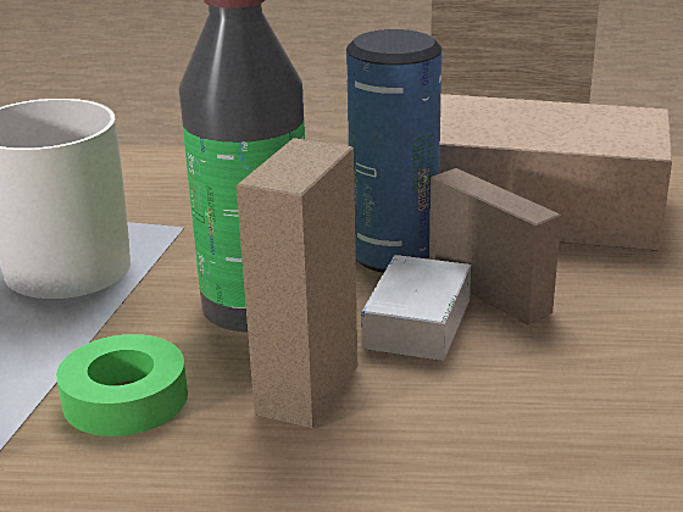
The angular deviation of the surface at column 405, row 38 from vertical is 90°.
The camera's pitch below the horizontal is 28°.
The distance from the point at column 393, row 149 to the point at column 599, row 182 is 13.7 centimetres.
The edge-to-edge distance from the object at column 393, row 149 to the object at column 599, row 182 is 1.0 centimetres.
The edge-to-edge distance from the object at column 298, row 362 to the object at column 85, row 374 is 3.7 centimetres.
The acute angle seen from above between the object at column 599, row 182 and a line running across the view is 13°.
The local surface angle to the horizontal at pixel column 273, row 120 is 90°.
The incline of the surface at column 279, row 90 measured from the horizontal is 63°.
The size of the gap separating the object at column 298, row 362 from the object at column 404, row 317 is 1.7 centimetres.
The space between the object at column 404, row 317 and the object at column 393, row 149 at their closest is 1.7 centimetres.
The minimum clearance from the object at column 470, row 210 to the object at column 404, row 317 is 0.5 centimetres.
